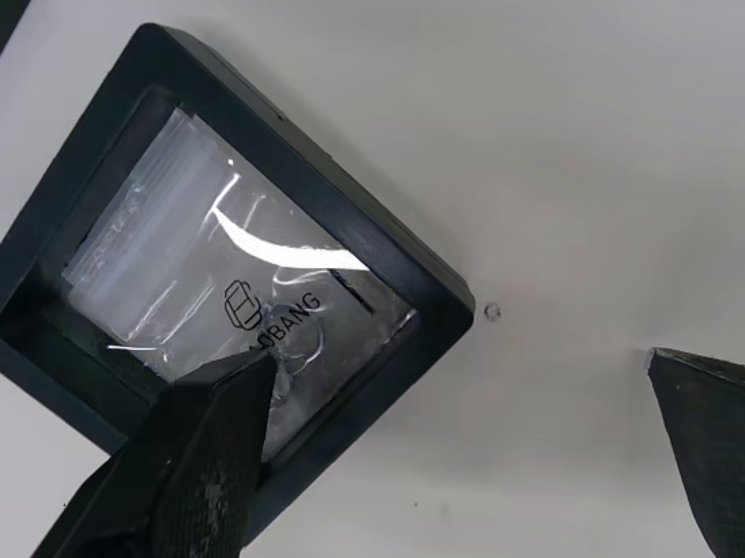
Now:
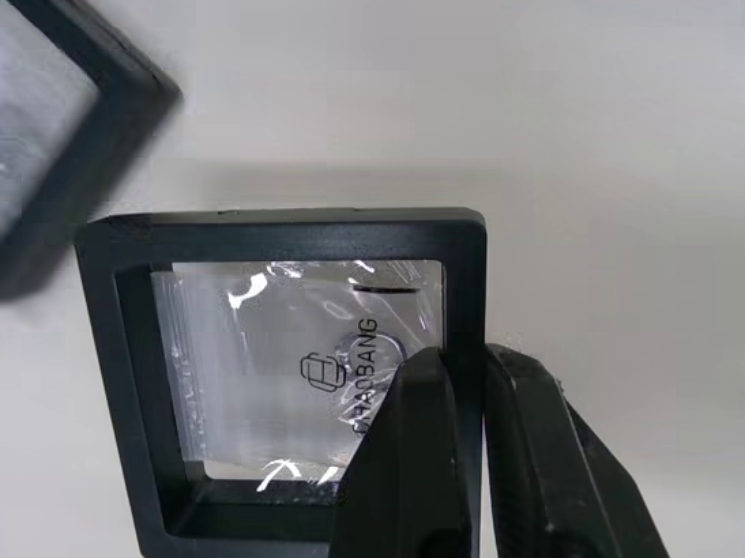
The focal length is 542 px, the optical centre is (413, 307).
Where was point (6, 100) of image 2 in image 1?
out of view
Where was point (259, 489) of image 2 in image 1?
moved
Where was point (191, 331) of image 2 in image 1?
moved
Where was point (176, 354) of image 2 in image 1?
moved
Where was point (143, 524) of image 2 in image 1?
on the gripper
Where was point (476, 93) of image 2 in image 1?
out of view
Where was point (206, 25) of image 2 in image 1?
out of view
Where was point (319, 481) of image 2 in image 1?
hidden
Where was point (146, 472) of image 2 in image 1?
on the gripper
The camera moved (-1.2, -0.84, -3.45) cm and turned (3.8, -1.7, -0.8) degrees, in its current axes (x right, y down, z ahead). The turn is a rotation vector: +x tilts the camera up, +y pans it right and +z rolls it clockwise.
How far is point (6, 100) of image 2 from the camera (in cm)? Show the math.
Same point in image 1: out of view, so can't triangulate
Estimated depth ≈ 13.1 cm
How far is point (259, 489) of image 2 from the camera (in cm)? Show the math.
Same point in image 1: it moved, so can't triangulate
Estimated depth ≈ 11.0 cm
